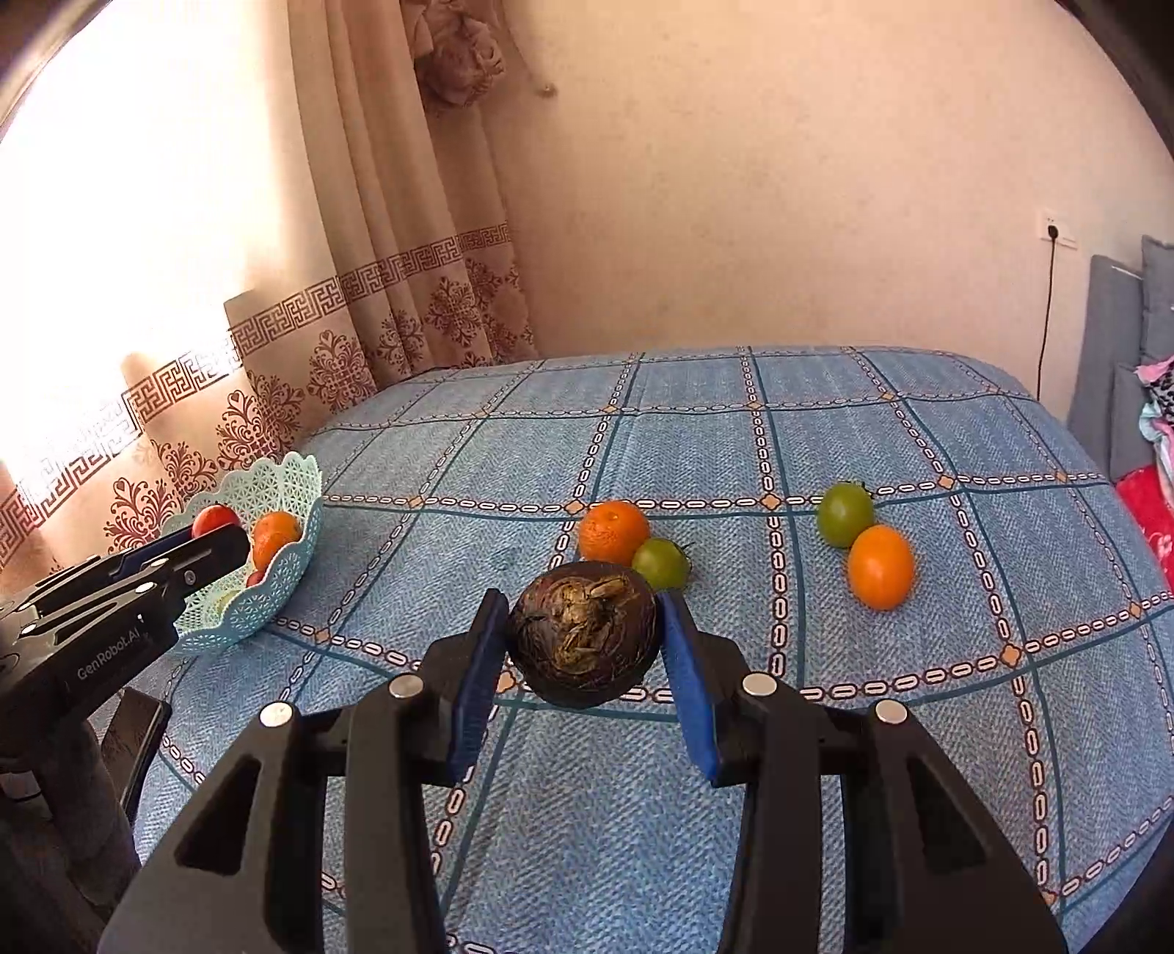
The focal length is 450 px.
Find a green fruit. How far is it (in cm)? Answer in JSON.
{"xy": [660, 563], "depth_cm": 21.6}
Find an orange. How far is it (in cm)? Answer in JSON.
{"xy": [612, 528], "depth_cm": 23.4}
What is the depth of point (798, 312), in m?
0.949
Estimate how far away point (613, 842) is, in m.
0.131
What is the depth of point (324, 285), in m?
0.510
